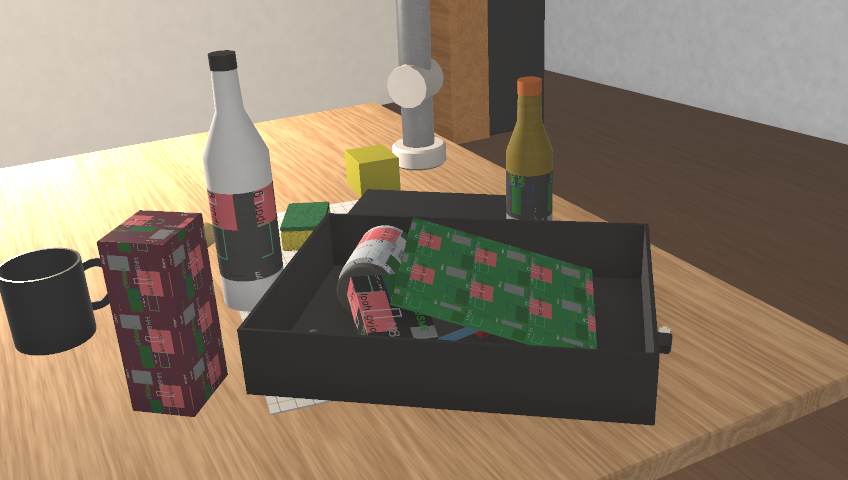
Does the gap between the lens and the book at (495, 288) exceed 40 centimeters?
yep
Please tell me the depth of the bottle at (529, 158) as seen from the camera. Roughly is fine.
110 centimeters
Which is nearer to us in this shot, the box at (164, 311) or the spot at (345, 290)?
the box at (164, 311)
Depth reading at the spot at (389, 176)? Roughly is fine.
138 centimeters
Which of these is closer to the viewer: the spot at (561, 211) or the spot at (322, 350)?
the spot at (322, 350)
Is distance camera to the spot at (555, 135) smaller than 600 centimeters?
yep
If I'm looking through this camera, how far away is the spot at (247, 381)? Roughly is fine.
88 centimeters
